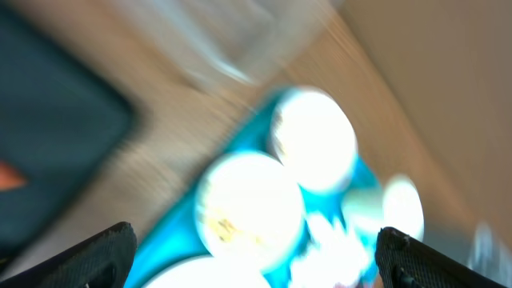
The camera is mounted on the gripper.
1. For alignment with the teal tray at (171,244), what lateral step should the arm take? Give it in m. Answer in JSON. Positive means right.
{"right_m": -0.090}
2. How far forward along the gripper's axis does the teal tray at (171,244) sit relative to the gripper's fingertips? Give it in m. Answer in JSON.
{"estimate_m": 0.129}
